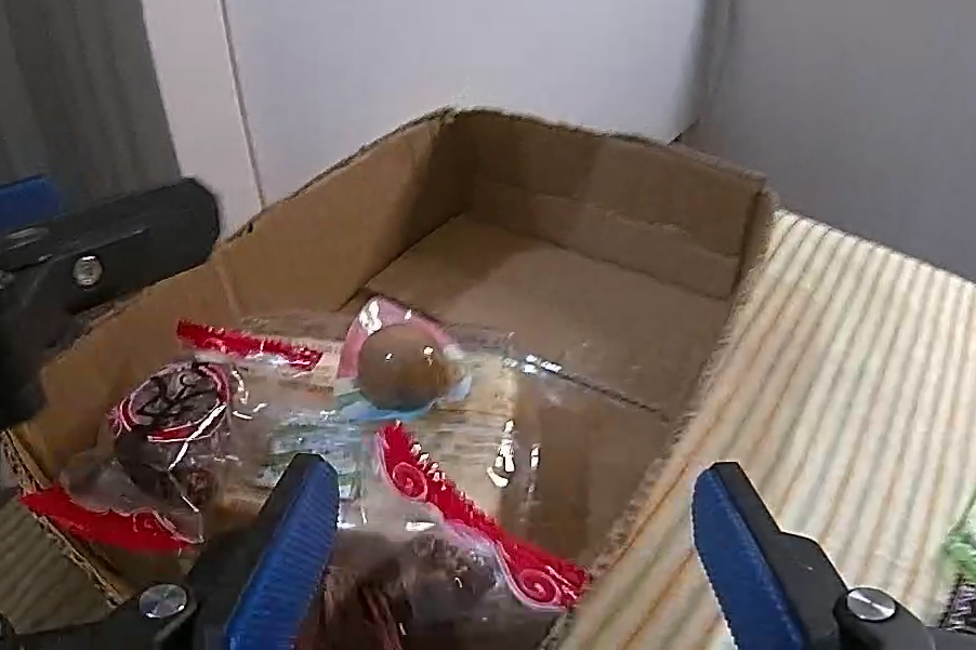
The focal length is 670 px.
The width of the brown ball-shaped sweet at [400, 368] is 2.5 centimeters.
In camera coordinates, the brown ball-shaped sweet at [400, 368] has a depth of 18.3 centimeters.
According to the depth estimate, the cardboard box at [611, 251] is 30.3 centimeters from the camera.
